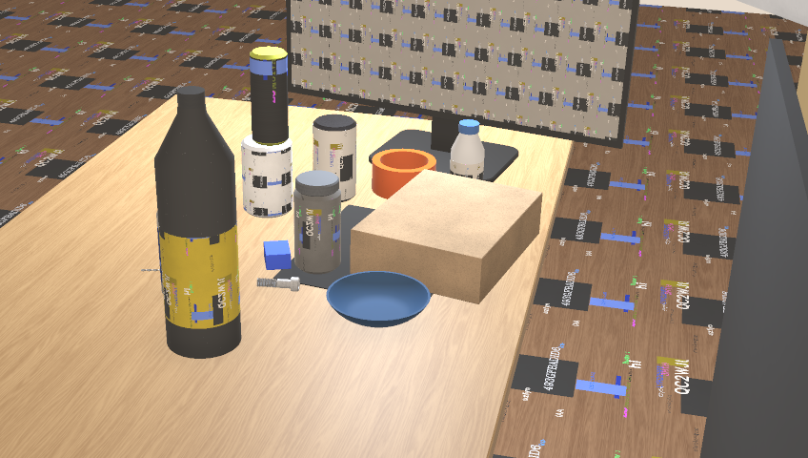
the bolt seen at (280, 283) camera depth (m): 1.48
the spot at pixel (361, 285) depth from viewpoint (m): 1.47
line length the can seen at (267, 178) to the bottle seen at (198, 233) (m): 0.40
the can seen at (267, 178) distance from viewpoint (m): 1.66
the spot at pixel (326, 52) compared to the bottle seen at (198, 233), nearer: bottle seen at (198, 233)
estimated depth of the spot at pixel (265, 174) (m): 1.65
camera-to-spot at pixel (719, 270) distance (m): 3.08
Distance (the spot at pixel (719, 270), the bolt seen at (280, 283)) (m): 1.90
